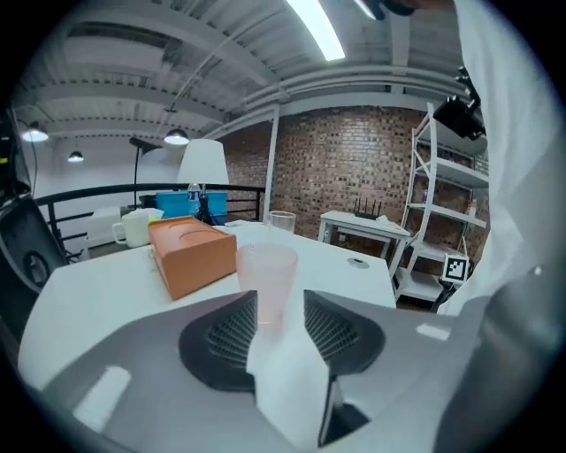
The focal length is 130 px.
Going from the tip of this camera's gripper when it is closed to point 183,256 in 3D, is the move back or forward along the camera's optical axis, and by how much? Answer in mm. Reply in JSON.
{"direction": "forward", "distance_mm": 65}

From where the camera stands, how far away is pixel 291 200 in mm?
2325

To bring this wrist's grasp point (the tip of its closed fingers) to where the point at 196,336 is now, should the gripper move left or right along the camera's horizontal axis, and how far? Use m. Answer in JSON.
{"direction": "left", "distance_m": 0.048}

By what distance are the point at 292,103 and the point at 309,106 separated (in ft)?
1.286

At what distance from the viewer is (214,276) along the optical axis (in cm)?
22.9

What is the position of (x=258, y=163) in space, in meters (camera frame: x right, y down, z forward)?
(-0.507, -1.294, 2.605)

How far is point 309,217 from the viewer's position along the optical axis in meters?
2.178

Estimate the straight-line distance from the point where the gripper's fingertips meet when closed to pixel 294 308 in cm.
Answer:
11.7

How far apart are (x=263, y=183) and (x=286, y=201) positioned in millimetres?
657

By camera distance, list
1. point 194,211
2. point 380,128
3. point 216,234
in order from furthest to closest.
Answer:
point 380,128 → point 194,211 → point 216,234

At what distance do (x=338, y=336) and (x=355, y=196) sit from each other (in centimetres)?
201.3

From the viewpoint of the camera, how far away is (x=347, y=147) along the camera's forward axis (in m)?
1.687

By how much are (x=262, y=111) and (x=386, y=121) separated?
2.249 m

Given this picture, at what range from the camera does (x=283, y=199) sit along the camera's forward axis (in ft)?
7.902

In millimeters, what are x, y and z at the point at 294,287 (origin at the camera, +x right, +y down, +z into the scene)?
(23, 121, 248)

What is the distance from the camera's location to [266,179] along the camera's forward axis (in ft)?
8.371

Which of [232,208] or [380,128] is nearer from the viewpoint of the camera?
[380,128]

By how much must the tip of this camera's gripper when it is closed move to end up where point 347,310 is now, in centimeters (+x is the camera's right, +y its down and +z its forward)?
(3.2, 0.1, -3.9)

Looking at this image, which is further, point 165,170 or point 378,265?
point 165,170

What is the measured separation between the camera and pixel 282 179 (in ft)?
7.737

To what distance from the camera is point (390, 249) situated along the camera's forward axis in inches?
61.11

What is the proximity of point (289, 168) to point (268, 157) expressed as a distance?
566 millimetres

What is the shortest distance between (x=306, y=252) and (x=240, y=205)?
8.990 feet

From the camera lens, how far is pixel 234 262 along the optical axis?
266 millimetres

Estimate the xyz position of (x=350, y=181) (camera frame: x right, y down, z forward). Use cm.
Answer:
(97.1, -62.9, 175.5)

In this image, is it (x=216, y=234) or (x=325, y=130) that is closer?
(x=216, y=234)

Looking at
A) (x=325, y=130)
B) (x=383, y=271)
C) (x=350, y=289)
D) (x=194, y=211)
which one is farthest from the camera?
(x=325, y=130)
